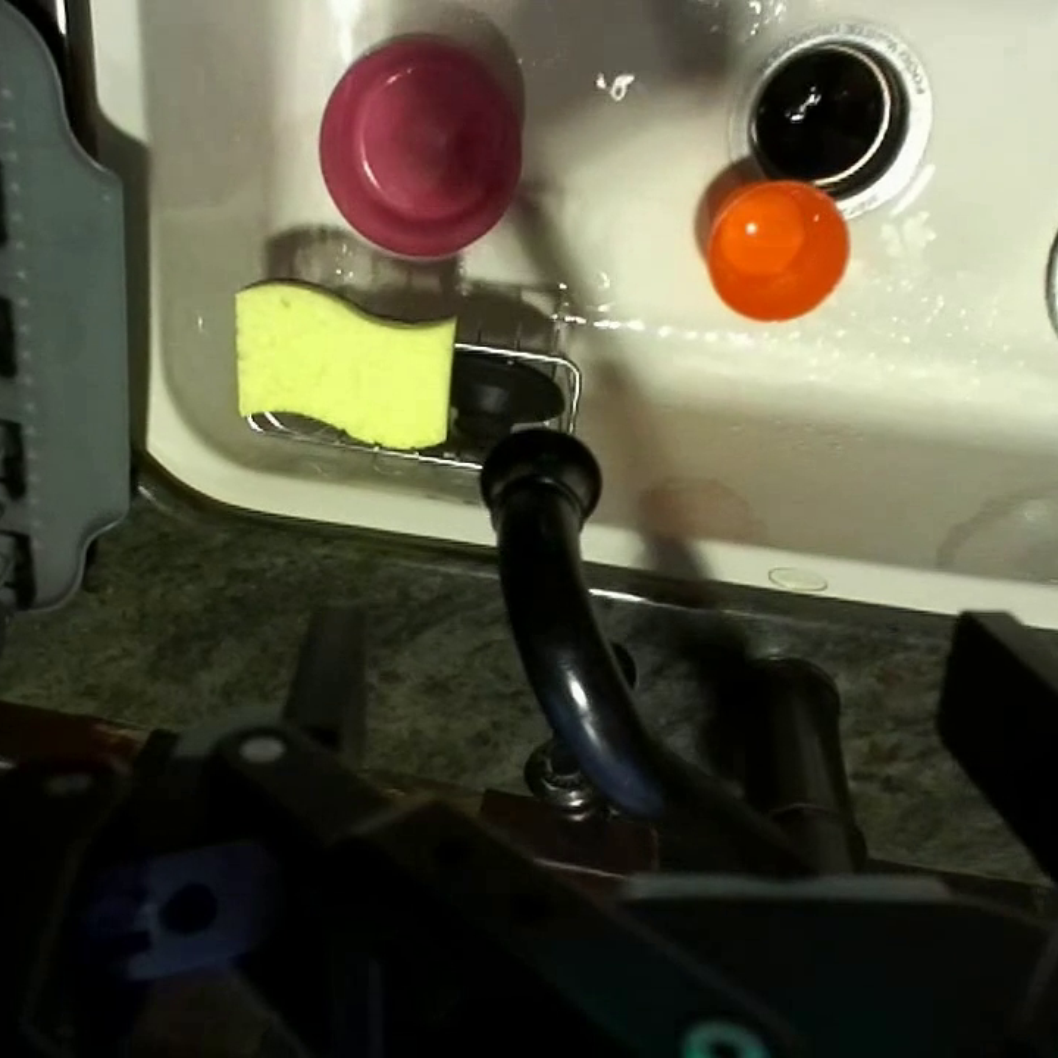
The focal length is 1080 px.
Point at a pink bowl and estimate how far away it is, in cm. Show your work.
Position in the image: (420, 147)
Endpoints: (318, 145), (520, 145)
Size in the image = 520 - 318 = 202 px
True size: about 12.1 cm
Depth = focal length * true size / size in the image = 1080 * 12.1 / 202 = 64.7 cm
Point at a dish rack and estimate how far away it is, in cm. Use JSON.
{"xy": [68, 379], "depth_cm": 50.8}
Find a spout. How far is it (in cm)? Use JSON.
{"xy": [559, 603], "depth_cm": 26.7}
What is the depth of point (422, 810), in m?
0.098
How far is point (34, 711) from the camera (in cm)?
63.5
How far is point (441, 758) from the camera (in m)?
0.609
